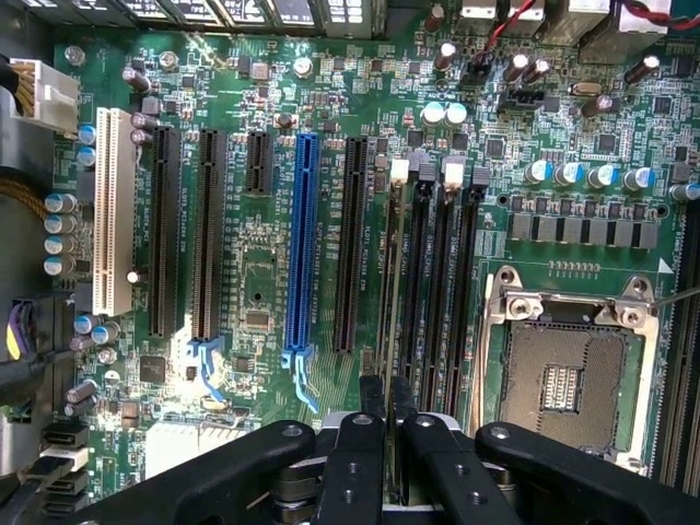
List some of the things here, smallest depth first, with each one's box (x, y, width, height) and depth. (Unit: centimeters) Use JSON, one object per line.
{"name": "white power connector", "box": [10, 58, 70, 78], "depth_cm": 17.0}
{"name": "green computer motherboard", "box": [55, 20, 645, 480], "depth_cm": 18.1}

